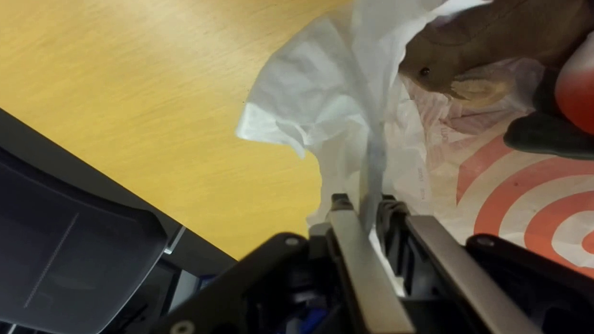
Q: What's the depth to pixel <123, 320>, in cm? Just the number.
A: 433
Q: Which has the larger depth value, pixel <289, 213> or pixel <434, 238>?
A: pixel <289, 213>
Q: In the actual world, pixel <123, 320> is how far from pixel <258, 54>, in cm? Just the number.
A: 492
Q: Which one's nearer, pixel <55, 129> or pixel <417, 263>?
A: pixel <417, 263>
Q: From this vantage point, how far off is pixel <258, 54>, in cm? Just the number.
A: 36
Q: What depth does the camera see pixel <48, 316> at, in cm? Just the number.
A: 70
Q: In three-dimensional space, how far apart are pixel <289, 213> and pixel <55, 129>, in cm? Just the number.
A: 37
